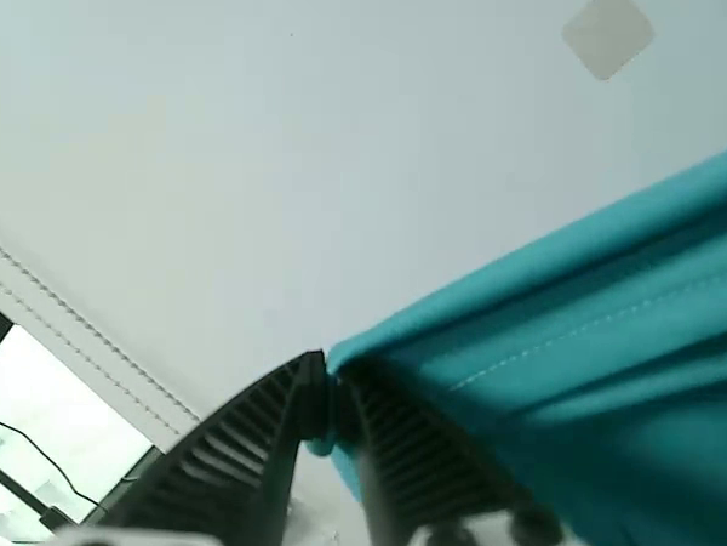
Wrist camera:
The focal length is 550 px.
distance to the spot at (x=698, y=91) minus distance to the spot at (x=251, y=496) = 33.9 cm
distance from the spot at (x=136, y=223) to the spot at (x=582, y=18) = 41.1 cm
the spot at (x=582, y=18) distance to camera = 41.1 cm
the spot at (x=177, y=77) z-depth = 45.8 cm
the spot at (x=136, y=223) distance from lens = 50.6 cm
